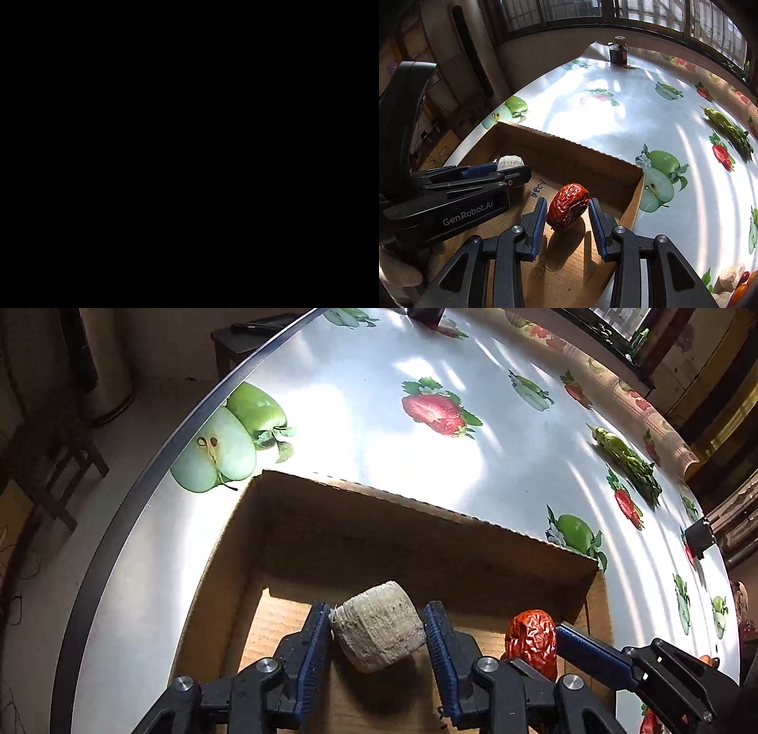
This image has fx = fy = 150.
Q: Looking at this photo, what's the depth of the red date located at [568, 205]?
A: The distance from the camera to the red date located at [568, 205] is 10.9 centimetres.
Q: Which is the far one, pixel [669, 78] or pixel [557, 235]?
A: Of pixel [669, 78] and pixel [557, 235], the more remote from the camera is pixel [669, 78].
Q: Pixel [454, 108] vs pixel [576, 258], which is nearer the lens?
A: Of pixel [454, 108] and pixel [576, 258], the one in front from the camera's view is pixel [576, 258].
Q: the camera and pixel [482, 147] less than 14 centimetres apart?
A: No.
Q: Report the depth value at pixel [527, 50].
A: The range from the camera to pixel [527, 50] is 113.7 centimetres.
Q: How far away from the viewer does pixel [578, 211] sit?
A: From where the picture was taken, pixel [578, 211] is about 11.6 centimetres away.
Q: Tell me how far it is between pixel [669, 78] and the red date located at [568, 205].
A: The vector from pixel [669, 78] to the red date located at [568, 205] has a length of 46.7 centimetres.
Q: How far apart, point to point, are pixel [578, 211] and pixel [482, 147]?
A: The real-world distance between pixel [578, 211] and pixel [482, 147] is approximately 16.1 centimetres.
